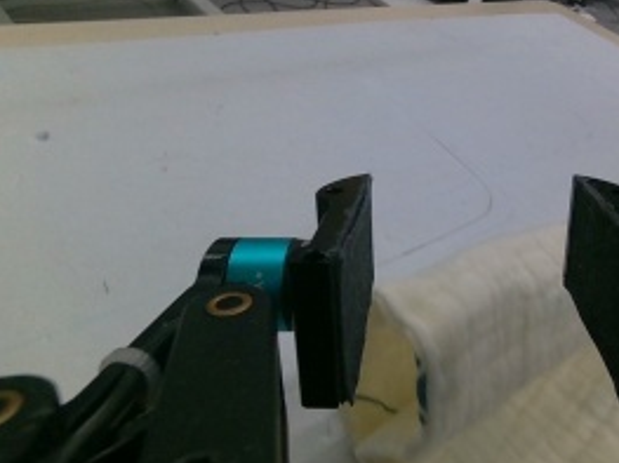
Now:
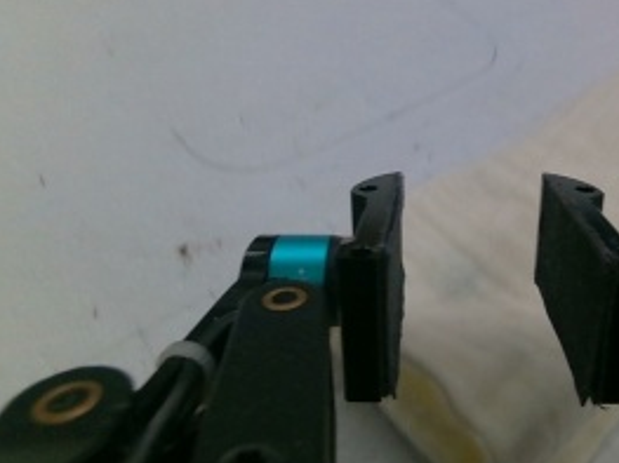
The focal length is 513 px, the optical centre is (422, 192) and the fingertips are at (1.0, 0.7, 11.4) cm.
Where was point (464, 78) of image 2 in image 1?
[466, 222]
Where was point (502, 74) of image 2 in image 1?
[496, 221]
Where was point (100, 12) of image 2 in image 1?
[152, 128]
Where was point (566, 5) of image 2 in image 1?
[546, 162]
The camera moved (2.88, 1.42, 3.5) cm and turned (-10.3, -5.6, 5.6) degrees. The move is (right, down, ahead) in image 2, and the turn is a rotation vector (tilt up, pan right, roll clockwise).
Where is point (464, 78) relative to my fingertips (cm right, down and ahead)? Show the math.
Same point in image 1: (466, 222)
Lens distortion: small
With the camera's turn undone = (466, 222) rotated by (10.3, 5.6, -5.6) degrees = (516, 122)
Parallax in x = 516 - 464 = 52 px
Pixels from centre = 516 - 422 = 94 px
Depth = (focal length · move right - pixels from centre · move ahead) / parallax = (513 · 2.88 - 94 · 3.5) / 52 = (1477.44 - 329) / 52 = 1148.44 / 52 = 22.1 cm
Right of the camera = (x - centre x) · depth / focal length = (464 - 422) · 22.1 / 513 = 1.8 cm
Down from the camera = (y - centre y) · depth / focal length = (78 - 192) · 22.1 / 513 = -4.9 cm
Offset = (right, down, depth) - fingertips = (1.8, -4.9, 22.1) - (1.0, 0.7, 11.4) = (0.8, -5.6, 10.7) cm
Between the fingers? no
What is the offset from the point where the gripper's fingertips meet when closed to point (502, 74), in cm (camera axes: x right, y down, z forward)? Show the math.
Same point in image 1: (496, 221)
Lens distortion: small
With the camera's turn undone = (496, 221) rotated by (10.3, 5.6, -5.6) degrees = (547, 118)
Parallax in x = 547 - 502 = 45 px
Pixels from centre = 547 - 422 = 125 px
Depth = (focal length · move right - pixels from centre · move ahead) / parallax = (513 · 2.88 - 125 · 3.5) / 45 = (1477.44 - 437.5) / 45 = 1039.94 / 45 = 23.1 cm
Right of the camera = (x - centre x) · depth / focal length = (502 - 422) · 23.1 / 513 = 3.6 cm
Down from the camera = (y - centre y) · depth / focal length = (74 - 192) · 23.1 / 513 = -5.3 cm
Offset = (right, down, depth) - fingertips = (3.6, -5.3, 23.1) - (1.0, 0.7, 11.4) = (2.6, -6.0, 11.7) cm
Between the fingers? no
